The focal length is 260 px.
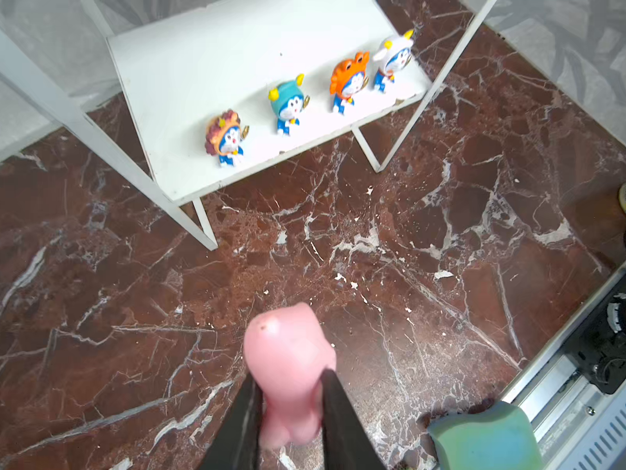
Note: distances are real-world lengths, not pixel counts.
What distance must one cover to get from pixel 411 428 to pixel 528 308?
0.763 feet

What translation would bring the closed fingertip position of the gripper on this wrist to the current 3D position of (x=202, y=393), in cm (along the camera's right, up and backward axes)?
(-13.8, -14.3, -24.1)

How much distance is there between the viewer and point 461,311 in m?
0.396

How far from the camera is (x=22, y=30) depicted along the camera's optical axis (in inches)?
12.99

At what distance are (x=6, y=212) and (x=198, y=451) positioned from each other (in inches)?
17.09

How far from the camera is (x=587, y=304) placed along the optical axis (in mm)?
414

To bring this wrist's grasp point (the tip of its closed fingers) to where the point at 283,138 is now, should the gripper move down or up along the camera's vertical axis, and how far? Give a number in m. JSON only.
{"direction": "up", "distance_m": 0.138}

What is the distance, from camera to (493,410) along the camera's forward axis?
0.352 metres

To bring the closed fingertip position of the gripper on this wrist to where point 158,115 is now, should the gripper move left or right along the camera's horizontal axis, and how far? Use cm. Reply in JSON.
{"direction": "left", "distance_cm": 14.4}

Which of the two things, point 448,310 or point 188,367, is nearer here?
point 188,367

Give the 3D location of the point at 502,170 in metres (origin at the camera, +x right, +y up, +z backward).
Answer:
(0.310, 0.100, -0.461)

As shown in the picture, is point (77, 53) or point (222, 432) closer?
point (222, 432)

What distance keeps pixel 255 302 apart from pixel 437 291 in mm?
264

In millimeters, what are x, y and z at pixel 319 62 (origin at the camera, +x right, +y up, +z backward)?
(6, 170, -279)

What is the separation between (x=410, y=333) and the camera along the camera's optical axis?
381 millimetres

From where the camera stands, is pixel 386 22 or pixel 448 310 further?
pixel 448 310

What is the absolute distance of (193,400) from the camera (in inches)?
13.06

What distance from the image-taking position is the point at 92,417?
31.5 cm

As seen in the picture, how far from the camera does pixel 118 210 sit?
38.3 cm

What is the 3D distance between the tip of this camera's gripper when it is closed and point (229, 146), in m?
0.177

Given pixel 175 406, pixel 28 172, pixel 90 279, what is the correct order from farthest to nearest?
pixel 28 172 → pixel 90 279 → pixel 175 406

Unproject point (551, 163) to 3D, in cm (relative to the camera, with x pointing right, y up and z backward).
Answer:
(39.4, 11.1, -47.3)

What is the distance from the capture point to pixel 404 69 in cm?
28.4

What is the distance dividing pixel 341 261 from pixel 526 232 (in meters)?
0.292

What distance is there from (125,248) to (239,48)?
0.990ft

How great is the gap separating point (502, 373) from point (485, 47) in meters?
0.536

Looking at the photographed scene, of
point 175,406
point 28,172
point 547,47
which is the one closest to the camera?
point 175,406
